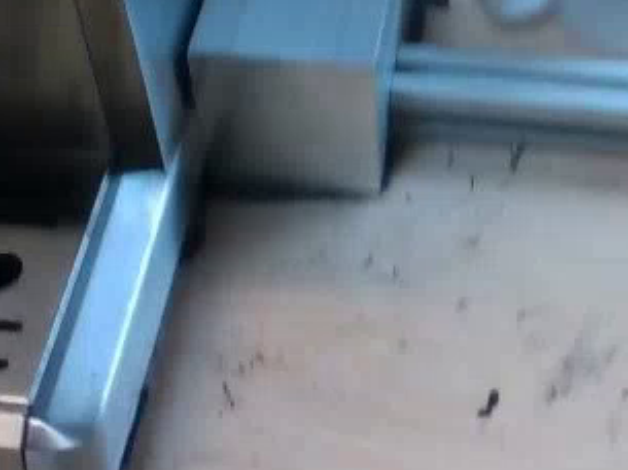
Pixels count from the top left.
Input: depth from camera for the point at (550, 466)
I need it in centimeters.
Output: 46.9
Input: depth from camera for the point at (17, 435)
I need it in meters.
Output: 0.430
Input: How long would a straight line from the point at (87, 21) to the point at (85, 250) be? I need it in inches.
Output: 3.4
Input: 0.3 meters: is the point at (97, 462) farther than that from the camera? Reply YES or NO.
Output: YES
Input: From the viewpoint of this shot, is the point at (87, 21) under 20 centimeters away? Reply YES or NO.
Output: NO
